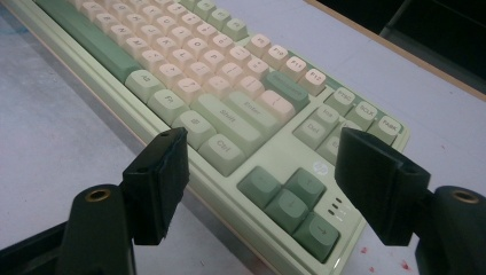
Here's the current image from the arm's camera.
**Question:** If someone said the Ctrl key at 221,152 is to the right of the space bar in this photo, would they be wrong? Format: JSON
**Answer:** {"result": "no"}

**Question:** If y increases upward from the bottom of the image, is the y of the space bar minus the y of the Ctrl key at 221,152 negative or positive? Format: JSON
**Answer:** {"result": "positive"}

**Question:** If I drag the Ctrl key at 221,152 straight toward the space bar, which way does it move in the image, right or left? Format: JSON
**Answer:** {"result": "left"}

**Question:** If this image were a map with north pointing up, which of the Ctrl key at 221,152 or the space bar would lie further north? Format: JSON
**Answer:** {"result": "the space bar"}

